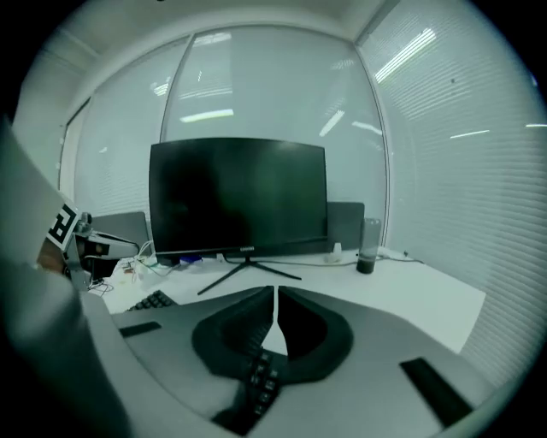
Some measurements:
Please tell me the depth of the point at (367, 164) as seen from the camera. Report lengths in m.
0.596 metres.
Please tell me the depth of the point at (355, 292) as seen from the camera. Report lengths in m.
0.323 metres.
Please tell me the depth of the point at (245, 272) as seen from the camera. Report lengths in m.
0.450 metres.
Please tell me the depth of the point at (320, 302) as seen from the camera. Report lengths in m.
0.072 metres.
